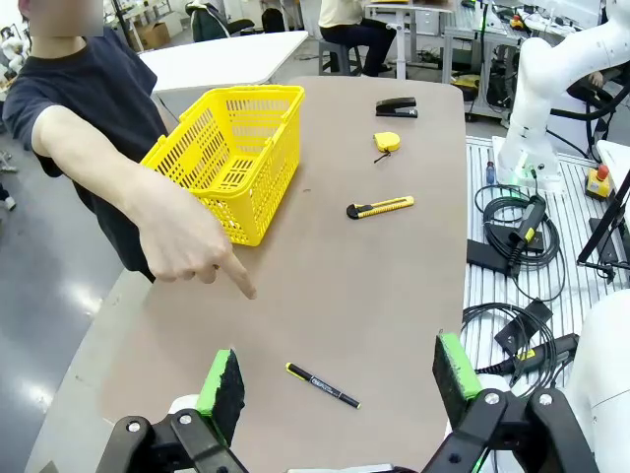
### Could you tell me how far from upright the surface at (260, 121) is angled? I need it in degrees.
5 degrees

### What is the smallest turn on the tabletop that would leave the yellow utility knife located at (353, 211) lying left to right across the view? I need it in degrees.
13 degrees

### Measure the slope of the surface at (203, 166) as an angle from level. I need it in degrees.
85 degrees

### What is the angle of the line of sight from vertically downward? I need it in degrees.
40 degrees

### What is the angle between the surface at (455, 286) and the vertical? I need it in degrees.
90 degrees

